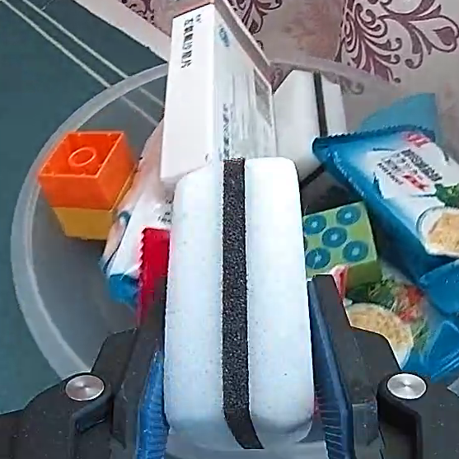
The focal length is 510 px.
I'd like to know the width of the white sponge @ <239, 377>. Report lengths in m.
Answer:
About 0.027 metres.
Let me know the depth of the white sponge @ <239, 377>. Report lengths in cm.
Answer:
About 8.5 centimetres.
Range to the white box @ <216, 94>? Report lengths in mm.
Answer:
About 187 millimetres.
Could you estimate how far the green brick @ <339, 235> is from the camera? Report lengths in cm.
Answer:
About 18.6 centimetres.
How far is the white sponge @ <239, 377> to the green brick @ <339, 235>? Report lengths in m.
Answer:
About 0.108 metres.
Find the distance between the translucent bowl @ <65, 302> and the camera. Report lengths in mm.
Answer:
About 187 millimetres.
